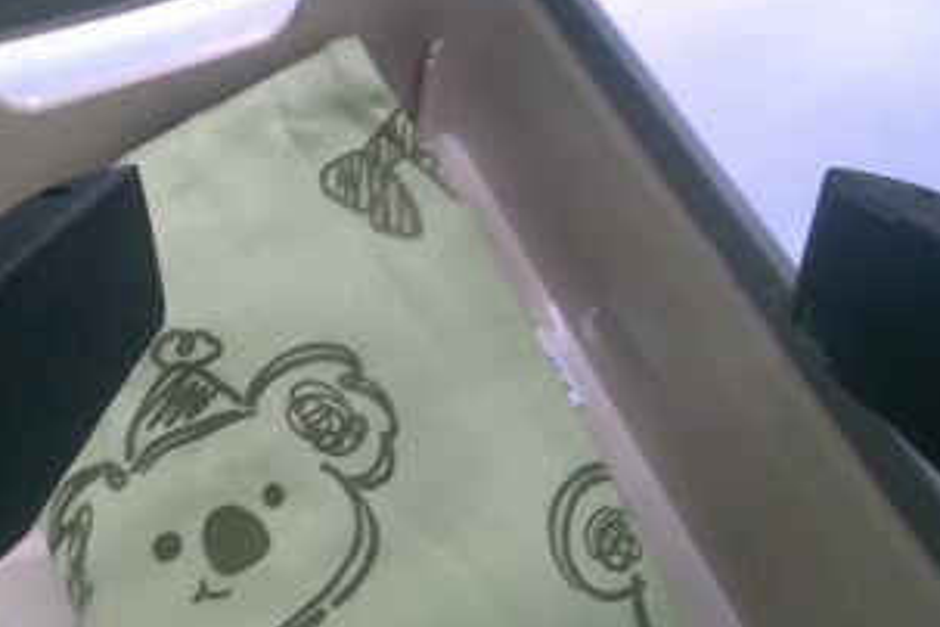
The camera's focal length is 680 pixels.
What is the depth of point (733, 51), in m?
0.277
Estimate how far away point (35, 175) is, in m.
0.186
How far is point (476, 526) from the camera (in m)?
0.159
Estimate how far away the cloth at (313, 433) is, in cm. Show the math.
True size ≈ 12.6 cm
Edge pixels: (56, 567), (527, 323)
Size in pixels = √((527 - 56)² + (567 - 323)²) = 530 px
Distance from the camera = focal length · true size / size in pixels = 680 · 12.6 / 530 = 16.2 cm
